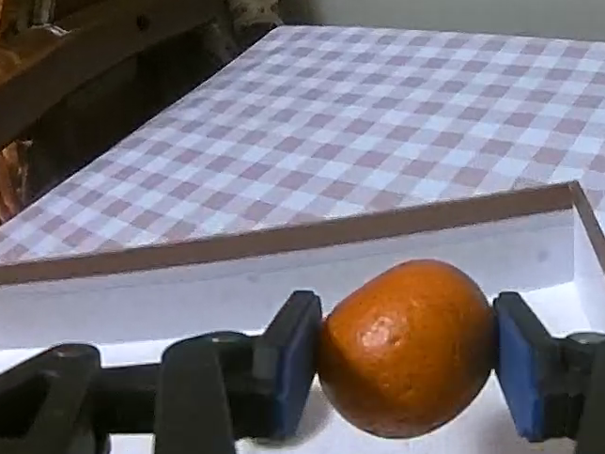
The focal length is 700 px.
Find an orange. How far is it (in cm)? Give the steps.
Location: (411, 346)
Endpoints: (331, 401), (486, 301)
Size in pixels = √((486 - 331)² + (401 - 301)²) = 184 px
Actual size ≈ 3.5 cm
Distance from the camera = focal length × actual size / size in pixels = 700 × 3.5 / 184 = 13.3 cm
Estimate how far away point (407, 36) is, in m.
0.526
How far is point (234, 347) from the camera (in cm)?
10.2
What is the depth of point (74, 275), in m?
0.252
